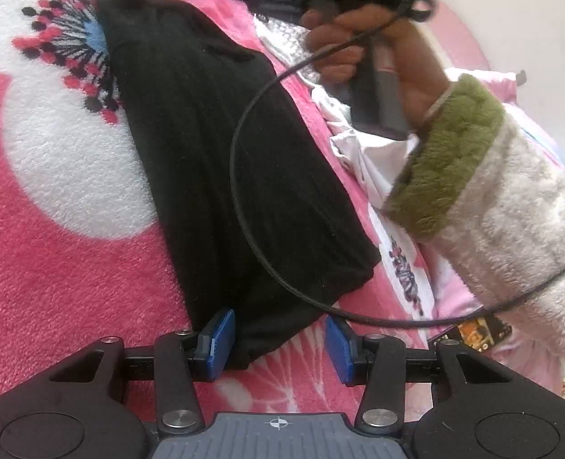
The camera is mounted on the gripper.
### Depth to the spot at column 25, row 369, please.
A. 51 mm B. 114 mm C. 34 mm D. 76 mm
D

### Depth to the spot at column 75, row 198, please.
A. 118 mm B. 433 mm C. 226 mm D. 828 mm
A

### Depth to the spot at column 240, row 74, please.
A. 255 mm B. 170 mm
A

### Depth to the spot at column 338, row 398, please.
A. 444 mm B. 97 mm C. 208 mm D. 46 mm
C

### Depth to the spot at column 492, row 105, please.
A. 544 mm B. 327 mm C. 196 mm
C

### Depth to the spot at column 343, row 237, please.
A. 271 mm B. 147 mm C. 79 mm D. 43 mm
A

